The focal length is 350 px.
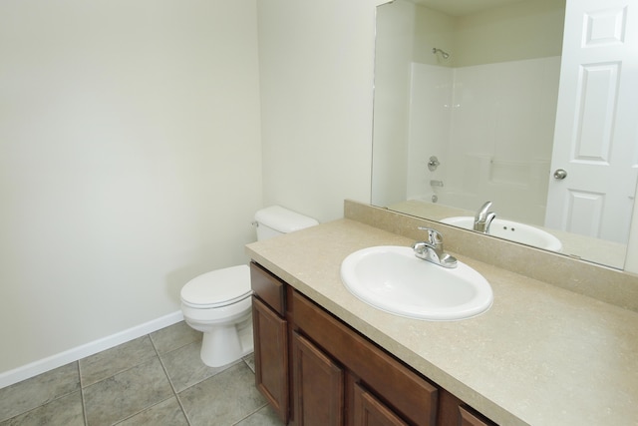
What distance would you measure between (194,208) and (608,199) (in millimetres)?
2136

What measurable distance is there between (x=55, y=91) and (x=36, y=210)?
61cm

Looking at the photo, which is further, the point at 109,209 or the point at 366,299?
the point at 109,209

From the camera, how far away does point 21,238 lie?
5.89 feet

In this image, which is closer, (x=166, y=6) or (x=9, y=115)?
(x=9, y=115)

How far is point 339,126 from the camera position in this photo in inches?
72.7

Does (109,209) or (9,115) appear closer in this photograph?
(9,115)

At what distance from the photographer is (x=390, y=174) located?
168 cm

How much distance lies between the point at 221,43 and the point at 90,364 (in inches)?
82.5

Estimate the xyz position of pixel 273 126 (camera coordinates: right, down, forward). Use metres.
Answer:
(-0.31, -0.59, 2.38)

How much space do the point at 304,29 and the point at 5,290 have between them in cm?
210

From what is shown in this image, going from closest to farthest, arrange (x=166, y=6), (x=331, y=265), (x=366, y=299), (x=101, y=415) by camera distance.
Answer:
1. (x=366, y=299)
2. (x=331, y=265)
3. (x=101, y=415)
4. (x=166, y=6)

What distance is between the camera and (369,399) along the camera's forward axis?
95 centimetres

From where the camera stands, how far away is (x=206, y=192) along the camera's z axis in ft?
7.79

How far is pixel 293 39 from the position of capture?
2061 millimetres

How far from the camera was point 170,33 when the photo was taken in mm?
2053

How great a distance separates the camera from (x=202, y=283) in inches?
78.0

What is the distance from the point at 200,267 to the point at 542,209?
2077mm

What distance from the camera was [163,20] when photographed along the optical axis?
2.02m

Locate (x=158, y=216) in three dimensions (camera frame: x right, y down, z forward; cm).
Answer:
(-101, 3, 220)

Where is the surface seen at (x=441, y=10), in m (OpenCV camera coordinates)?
(0.49, -0.81, 1.40)

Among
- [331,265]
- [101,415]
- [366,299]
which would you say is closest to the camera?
[366,299]

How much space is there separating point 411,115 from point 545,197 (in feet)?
2.15
